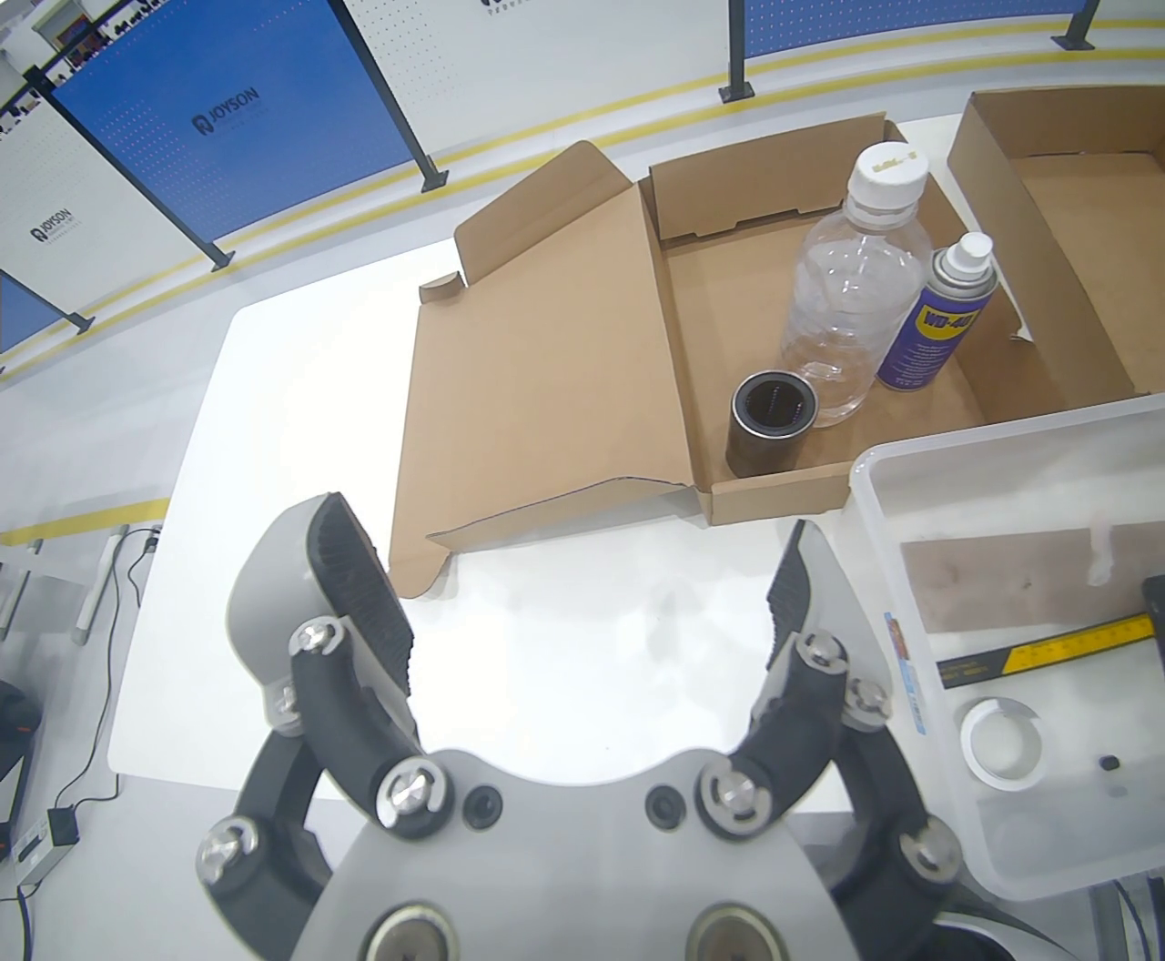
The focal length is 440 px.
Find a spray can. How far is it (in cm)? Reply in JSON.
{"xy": [960, 285], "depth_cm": 23.5}
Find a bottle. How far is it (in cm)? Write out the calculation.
Location: (863, 261)
Endpoints: (803, 378), (922, 155)
Size in the image = √((922 − 803)² + (378 − 155)²) = 253 px
Physical size ≈ 12.6 cm
Depth = focal length × physical size / size in the image = 440 × 12.6 / 253 = 21.9 cm
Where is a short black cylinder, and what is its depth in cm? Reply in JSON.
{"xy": [774, 405], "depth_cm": 28.4}
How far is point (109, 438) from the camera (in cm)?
215.2
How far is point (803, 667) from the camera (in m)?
0.08
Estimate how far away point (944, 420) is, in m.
0.30
